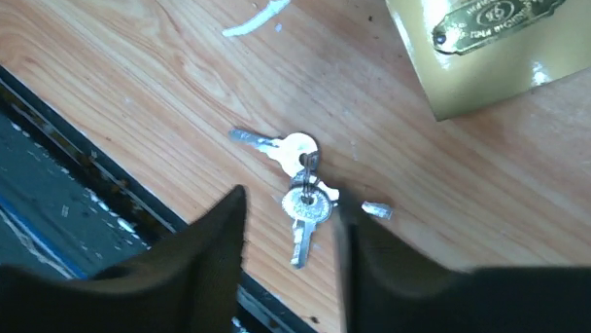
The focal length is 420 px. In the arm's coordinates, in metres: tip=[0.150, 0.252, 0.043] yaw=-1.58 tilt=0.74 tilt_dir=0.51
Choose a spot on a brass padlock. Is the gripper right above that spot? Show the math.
Brass padlock: pixel (508, 16)
Spot straight below the gripper: (322, 175)
Gap right in the picture ~ 0.063 m
Gap up in the picture ~ 0.062 m
Picture right, in the arm's axes = (cos(yaw), sin(yaw)) = (cos(-1.58), sin(-1.58)) = (-0.009, -1.000)
Picture up, in the arm's axes = (-sin(yaw), cos(yaw)) = (1.000, -0.009)
Move = gap right * picture right + gap up * picture up = 0.063 * (-0.009, -1.000) + 0.062 * (1.000, -0.009) = (0.061, -0.064) m
New position = tip + move = (0.150, 0.252) + (0.061, -0.064) = (0.211, 0.188) m
Distance to move = sqrt(0.061**2 + (-0.064)**2) = 0.088 m
Lined up (within 0.02 m)? 0.088 >= 0.02, so no
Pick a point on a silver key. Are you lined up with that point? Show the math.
Silver key: pixel (291, 149)
Spot straight below the gripper: (322, 175)
Gap right in the picture ~ -0.014 m
Gap up in the picture ~ 0.010 m
Picture right, in the arm's axes = (cos(yaw), sin(yaw)) = (cos(-1.58), sin(-1.58)) = (-0.009, -1.000)
Picture up, in the arm's axes = (-sin(yaw), cos(yaw)) = (1.000, -0.009)
Move = gap right * picture right + gap up * picture up = -0.014 * (-0.009, -1.000) + 0.010 * (1.000, -0.009) = (0.010, 0.014) m
New position = tip + move = (0.150, 0.252) + (0.010, 0.014) = (0.160, 0.266) m
Distance to move = sqrt(0.010**2 + 0.014**2) = 0.017 m
Lined up (within 0.02 m)? 0.017 < 0.02, so yes
